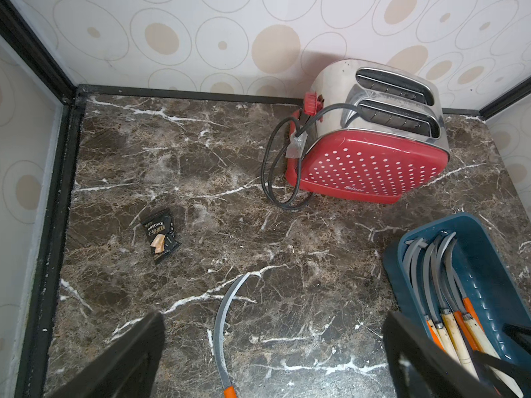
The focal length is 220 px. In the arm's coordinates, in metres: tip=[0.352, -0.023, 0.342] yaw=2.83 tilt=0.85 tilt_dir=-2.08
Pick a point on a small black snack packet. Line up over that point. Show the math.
Small black snack packet: at (160, 234)
Going straight down, the gripper lands at: (234, 298)
Offset right in the picture ~ -0.133 m
Offset up in the picture ~ 0.098 m
Picture right, in the arm's axes = (cos(yaw), sin(yaw)) = (cos(2.83), sin(2.83)) = (-0.952, 0.307)
Picture up, in the arm's axes = (-sin(yaw), cos(yaw)) = (-0.307, -0.952)
Move = offset right * picture right + offset up * picture up = -0.133 * (-0.952, 0.307) + 0.098 * (-0.307, -0.952) = (0.097, -0.134) m
Target = tip + move = (0.352, -0.023) + (0.097, -0.134) = (0.449, -0.157) m
Length of the move = sqrt(0.097**2 + (-0.134)**2) = 0.165 m
Already lined up (within 0.02 m)? 0.165 >= 0.02, so no
